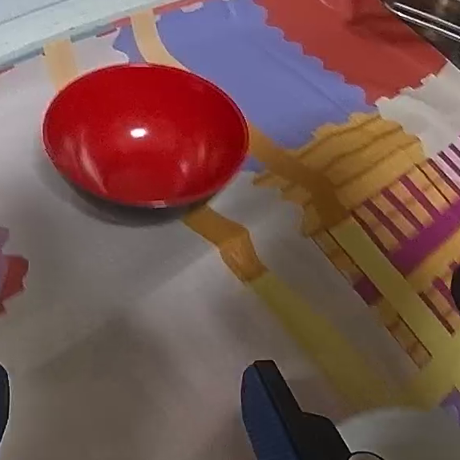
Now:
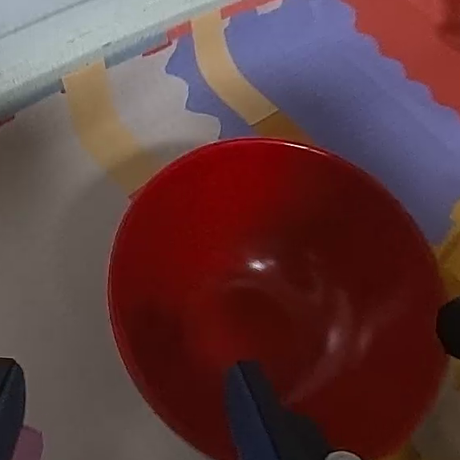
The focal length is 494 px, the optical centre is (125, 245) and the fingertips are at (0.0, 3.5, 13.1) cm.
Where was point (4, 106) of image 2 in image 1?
[8, 60]
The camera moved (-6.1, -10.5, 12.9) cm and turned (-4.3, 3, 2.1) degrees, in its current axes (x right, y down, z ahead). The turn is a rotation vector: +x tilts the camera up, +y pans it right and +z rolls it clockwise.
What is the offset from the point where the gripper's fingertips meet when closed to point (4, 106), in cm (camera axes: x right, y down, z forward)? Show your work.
Same point in image 1: (8, 60)
Lens distortion: too large to triangulate
Estimated depth: about 21.8 cm
Right of the camera: about -5.6 cm
Down from the camera: about -6.4 cm
From the fingertips = (right, down, depth) - fingertips = (-5.6, -6.4, 21.8) - (0.0, 3.5, 13.1) = (-5.6, -9.9, 8.7) cm
Between the fingers? no
